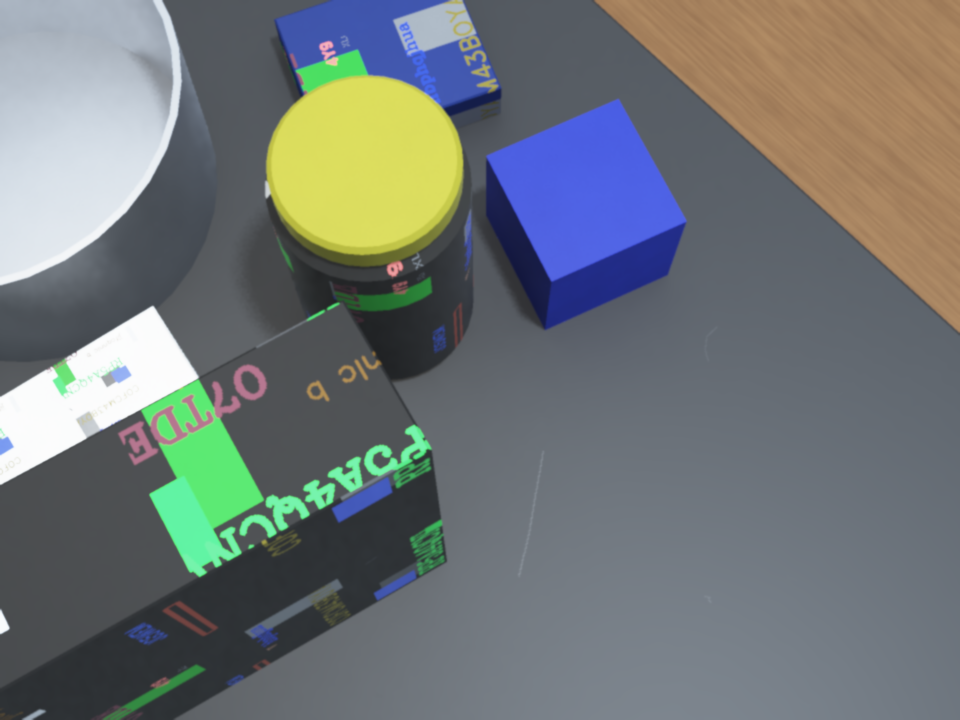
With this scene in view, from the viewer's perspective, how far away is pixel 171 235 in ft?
1.955

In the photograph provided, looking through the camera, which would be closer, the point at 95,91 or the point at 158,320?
the point at 158,320

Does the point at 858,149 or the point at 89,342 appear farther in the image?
the point at 858,149

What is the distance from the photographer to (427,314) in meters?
0.551

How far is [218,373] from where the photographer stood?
41.6cm

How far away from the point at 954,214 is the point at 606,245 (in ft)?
3.333

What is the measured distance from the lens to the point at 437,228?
491mm

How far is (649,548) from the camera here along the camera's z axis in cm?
59.9

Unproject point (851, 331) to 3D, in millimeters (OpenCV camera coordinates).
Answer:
(164, -13, 628)

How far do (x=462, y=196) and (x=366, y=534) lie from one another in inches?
4.99

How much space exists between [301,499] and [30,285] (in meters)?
0.195

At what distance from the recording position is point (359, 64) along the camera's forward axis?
640mm

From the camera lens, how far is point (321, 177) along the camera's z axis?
1.609ft

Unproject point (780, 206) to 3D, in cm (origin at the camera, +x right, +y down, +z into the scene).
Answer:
(13.7, -7.0, 64.6)

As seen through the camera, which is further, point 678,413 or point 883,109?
point 883,109

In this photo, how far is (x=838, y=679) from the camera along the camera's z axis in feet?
1.913

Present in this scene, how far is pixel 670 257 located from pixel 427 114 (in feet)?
0.522
